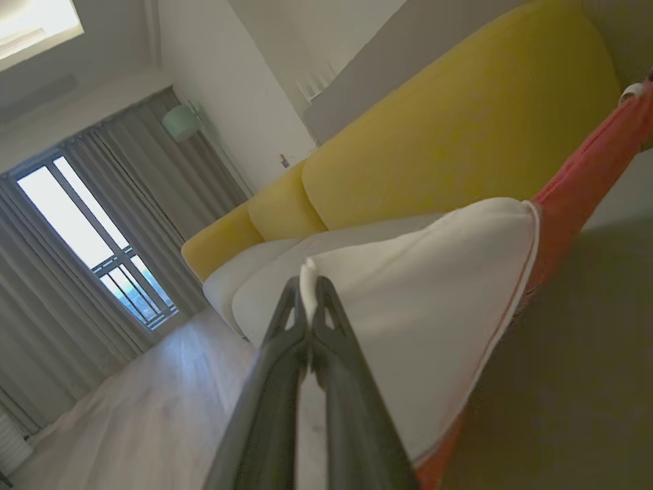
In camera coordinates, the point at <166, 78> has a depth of 330 cm.
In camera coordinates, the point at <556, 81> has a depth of 65 cm.
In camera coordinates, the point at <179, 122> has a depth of 287 cm.
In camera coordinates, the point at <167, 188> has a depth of 333 cm.
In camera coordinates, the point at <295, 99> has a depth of 184 cm.
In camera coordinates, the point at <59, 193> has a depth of 303 cm.
